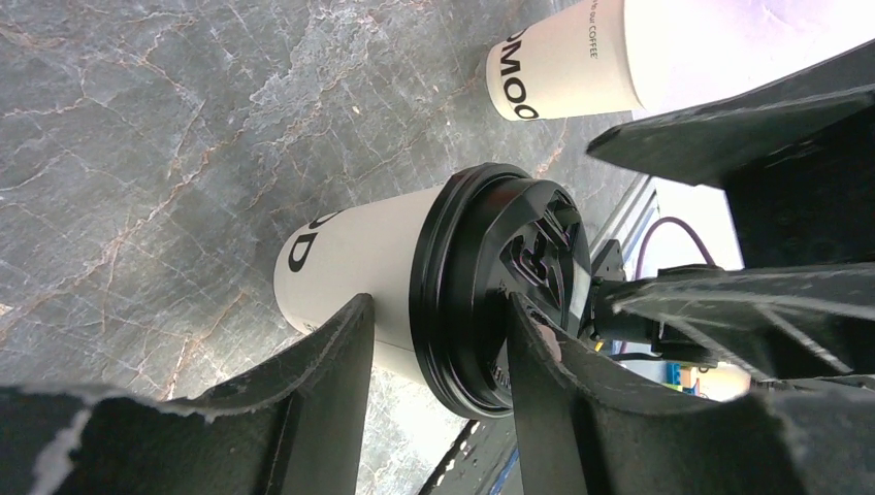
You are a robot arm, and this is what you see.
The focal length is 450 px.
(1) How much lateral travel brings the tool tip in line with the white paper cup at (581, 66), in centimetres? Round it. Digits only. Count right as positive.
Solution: 9
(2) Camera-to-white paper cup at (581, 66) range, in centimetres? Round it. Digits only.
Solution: 29
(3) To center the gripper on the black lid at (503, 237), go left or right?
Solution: right
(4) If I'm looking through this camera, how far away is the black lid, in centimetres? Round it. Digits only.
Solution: 13
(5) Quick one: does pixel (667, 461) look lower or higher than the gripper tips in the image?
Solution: lower
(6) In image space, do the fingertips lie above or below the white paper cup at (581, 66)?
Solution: below
